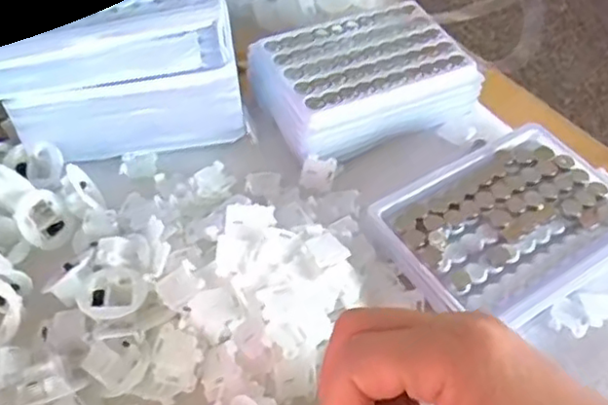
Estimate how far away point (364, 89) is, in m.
0.413
